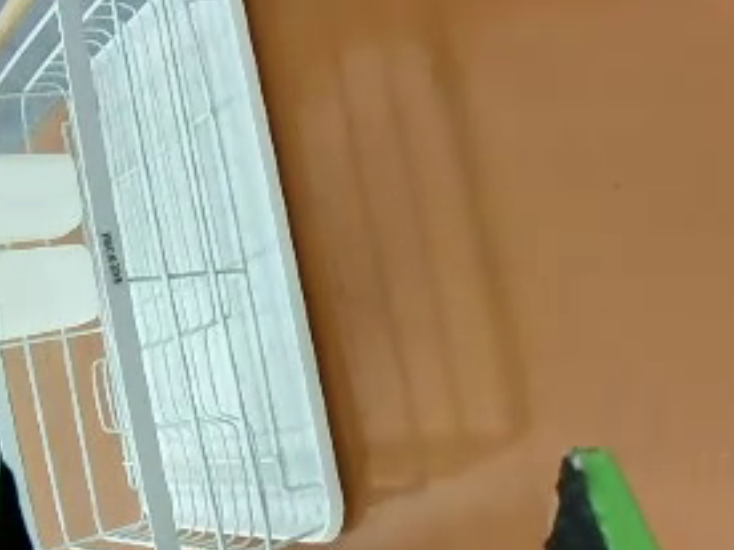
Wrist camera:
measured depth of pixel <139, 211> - 82.8 centimetres.
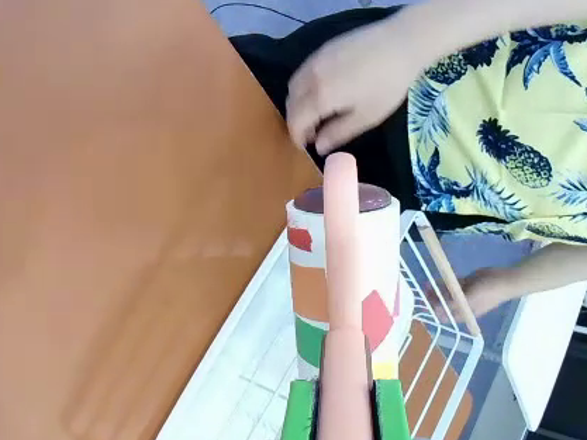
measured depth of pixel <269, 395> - 56.5 centimetres.
